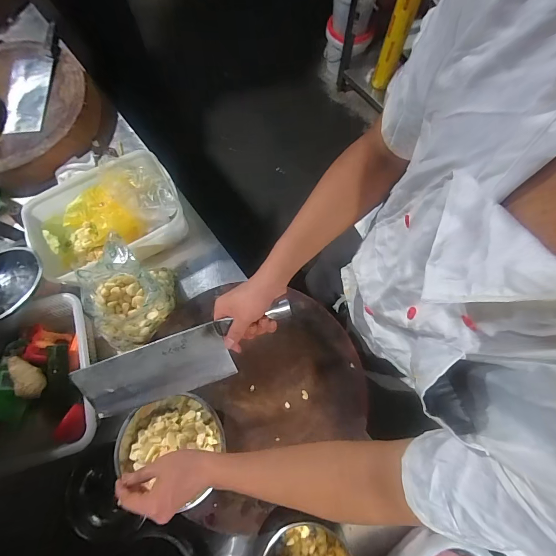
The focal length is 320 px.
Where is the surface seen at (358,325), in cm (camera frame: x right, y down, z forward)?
(14.0, 8.2, 55.0)

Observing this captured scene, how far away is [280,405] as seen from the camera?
23.14 inches

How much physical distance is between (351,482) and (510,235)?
0.30m

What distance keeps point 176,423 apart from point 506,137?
1.972ft

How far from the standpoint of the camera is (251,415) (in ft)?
1.91

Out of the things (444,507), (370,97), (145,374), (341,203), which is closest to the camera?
(444,507)

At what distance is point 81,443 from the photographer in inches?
22.40

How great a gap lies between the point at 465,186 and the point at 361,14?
1.87m

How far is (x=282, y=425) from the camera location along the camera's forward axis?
577mm

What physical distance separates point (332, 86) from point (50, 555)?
2245mm

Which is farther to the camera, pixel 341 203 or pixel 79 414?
pixel 79 414

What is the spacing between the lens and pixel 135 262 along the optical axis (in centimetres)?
58.4

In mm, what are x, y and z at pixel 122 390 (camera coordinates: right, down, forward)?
(-241, 174, 491)

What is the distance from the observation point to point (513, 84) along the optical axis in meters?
0.20

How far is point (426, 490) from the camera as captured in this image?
0.28 m

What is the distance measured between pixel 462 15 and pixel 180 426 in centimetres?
63.8

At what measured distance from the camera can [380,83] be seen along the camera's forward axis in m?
1.60

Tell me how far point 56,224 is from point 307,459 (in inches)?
30.24

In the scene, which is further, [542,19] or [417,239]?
[417,239]

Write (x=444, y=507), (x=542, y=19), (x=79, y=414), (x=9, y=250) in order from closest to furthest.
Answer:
(x=542, y=19) → (x=444, y=507) → (x=79, y=414) → (x=9, y=250)

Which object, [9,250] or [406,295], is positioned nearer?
[406,295]

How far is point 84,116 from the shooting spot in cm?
88.2

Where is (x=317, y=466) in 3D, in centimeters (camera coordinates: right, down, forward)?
(4.9, 23.0, 38.8)
